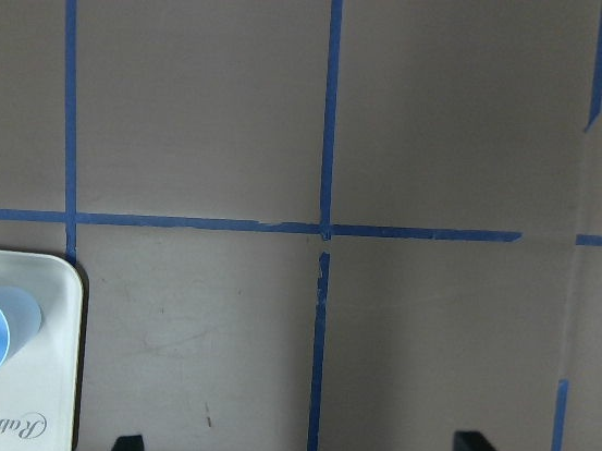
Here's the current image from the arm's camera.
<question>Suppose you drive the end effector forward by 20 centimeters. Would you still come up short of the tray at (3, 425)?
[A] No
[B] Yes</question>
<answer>B</answer>
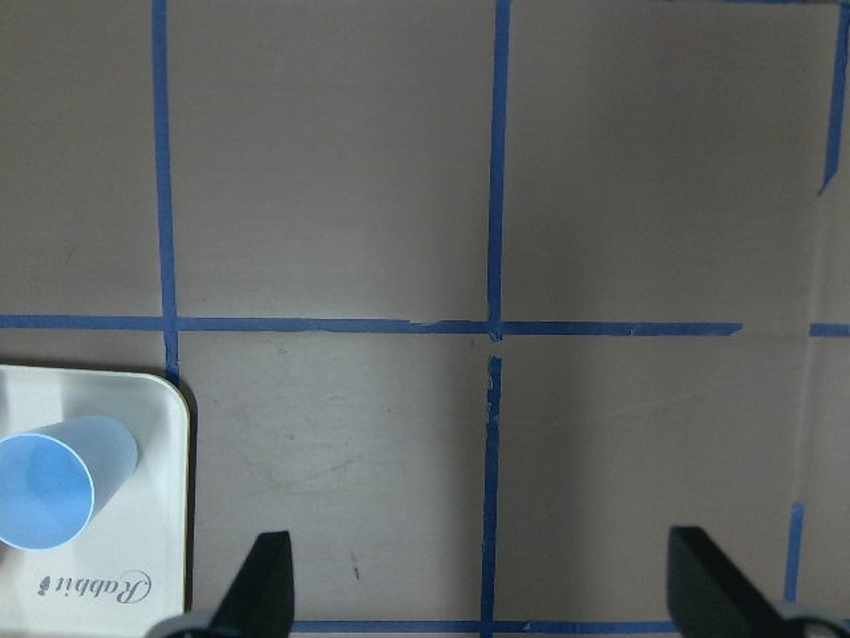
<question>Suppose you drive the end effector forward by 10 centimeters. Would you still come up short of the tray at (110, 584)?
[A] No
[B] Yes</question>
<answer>B</answer>
